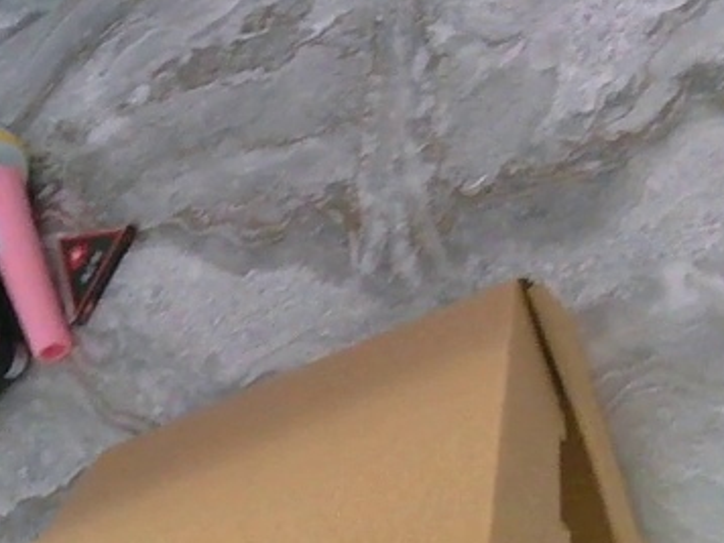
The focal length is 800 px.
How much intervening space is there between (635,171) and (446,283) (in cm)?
8.4

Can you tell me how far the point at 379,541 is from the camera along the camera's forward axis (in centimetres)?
19.3

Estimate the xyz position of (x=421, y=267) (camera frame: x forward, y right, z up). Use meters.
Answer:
(0.346, 0.025, 0.001)

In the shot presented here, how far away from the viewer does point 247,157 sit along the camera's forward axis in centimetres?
42.0

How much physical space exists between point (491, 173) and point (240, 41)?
0.605 feet

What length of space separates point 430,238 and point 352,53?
0.371 feet

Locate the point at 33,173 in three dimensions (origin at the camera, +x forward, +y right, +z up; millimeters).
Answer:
(523, -221, 66)

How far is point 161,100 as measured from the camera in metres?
0.47

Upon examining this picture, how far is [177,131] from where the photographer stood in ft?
1.50

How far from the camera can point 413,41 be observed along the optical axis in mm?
384

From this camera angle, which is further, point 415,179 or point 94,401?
point 94,401

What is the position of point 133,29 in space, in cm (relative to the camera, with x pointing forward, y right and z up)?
(50.8, -14.7, 15.5)

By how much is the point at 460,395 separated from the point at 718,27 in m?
0.18

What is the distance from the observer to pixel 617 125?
1.049ft

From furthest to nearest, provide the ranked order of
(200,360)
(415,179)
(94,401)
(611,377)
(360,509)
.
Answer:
(94,401) > (200,360) > (415,179) > (611,377) > (360,509)

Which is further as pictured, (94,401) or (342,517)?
(94,401)

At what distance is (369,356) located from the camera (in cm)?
29.7

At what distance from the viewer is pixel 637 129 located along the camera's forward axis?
31.5cm

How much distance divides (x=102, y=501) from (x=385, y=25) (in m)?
0.26

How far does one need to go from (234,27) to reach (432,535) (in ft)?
1.14

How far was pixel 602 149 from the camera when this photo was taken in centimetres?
31.9

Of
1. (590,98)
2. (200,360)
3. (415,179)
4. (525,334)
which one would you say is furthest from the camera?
(200,360)

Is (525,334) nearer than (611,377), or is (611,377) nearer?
(525,334)
